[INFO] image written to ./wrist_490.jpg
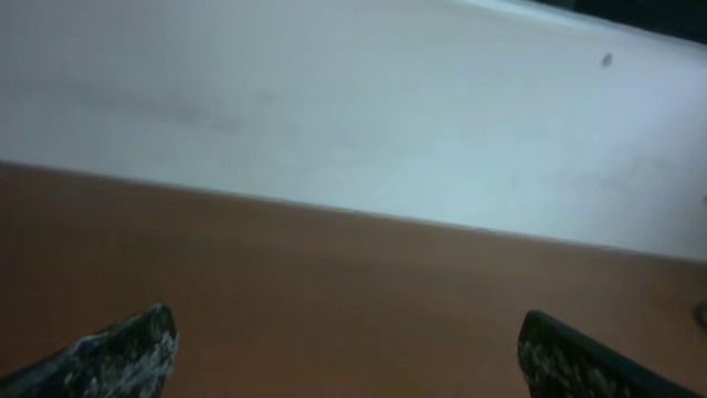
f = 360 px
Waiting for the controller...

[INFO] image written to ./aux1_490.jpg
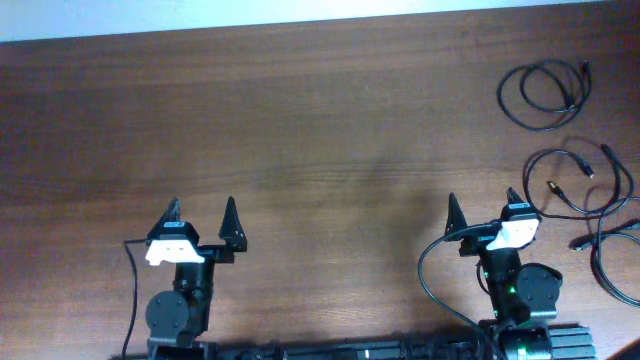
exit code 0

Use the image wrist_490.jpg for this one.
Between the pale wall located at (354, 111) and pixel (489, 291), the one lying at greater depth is the pale wall located at (354, 111).
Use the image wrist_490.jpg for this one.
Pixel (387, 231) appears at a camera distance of 60.2 centimeters.
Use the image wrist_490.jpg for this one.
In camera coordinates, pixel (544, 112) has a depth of 61.1 centimeters.
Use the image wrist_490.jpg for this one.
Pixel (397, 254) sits 53.7 centimeters from the camera.
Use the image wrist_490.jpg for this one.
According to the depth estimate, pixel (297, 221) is 56.9 centimeters from the camera.
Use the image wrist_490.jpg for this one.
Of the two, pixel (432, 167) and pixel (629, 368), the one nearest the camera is pixel (629, 368).
